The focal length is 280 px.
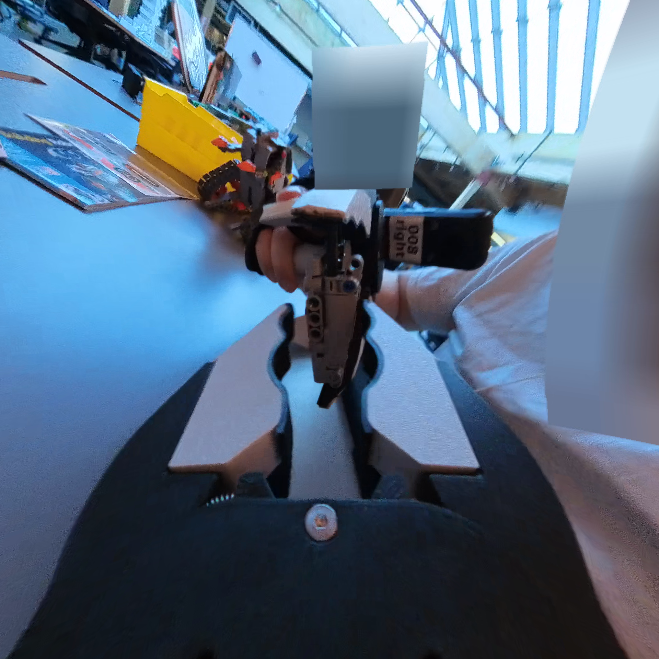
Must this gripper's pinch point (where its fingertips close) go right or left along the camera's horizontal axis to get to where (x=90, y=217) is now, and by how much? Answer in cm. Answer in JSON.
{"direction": "left", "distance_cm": 22.9}

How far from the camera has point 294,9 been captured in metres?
4.874

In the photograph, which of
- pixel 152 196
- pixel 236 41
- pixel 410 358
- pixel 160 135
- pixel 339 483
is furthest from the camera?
pixel 236 41

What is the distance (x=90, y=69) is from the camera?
29.03 inches

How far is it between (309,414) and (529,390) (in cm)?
19.4

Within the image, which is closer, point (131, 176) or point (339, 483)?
point (339, 483)

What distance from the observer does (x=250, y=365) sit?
0.303 ft

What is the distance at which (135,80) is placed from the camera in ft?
2.574

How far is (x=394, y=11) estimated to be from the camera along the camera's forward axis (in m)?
4.971

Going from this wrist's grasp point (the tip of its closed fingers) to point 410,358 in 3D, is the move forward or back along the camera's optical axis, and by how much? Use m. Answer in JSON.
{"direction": "back", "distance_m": 0.058}

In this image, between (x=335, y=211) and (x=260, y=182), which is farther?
(x=260, y=182)

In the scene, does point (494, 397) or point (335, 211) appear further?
point (494, 397)

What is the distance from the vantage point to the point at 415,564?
1.77 inches

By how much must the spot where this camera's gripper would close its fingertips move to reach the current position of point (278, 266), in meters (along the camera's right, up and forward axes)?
(-0.038, 0.033, 0.056)

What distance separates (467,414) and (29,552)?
15.9cm

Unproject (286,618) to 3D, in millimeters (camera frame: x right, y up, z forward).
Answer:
(-6, -42, 40)

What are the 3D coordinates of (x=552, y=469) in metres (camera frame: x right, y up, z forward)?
(0.170, -0.106, 0.211)

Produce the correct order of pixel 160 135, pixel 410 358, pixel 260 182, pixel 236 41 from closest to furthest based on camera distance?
pixel 410 358 → pixel 260 182 → pixel 160 135 → pixel 236 41

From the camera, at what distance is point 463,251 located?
215 millimetres

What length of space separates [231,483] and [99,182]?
1.330 ft

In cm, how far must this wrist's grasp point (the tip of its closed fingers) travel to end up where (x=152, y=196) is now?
36.1

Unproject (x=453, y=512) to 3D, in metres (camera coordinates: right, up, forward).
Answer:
(0.025, -0.036, 0.055)

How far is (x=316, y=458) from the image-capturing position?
208mm

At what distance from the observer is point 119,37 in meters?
3.269

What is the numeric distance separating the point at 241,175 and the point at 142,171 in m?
0.142

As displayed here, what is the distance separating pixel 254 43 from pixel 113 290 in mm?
4078

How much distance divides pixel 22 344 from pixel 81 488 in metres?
0.089
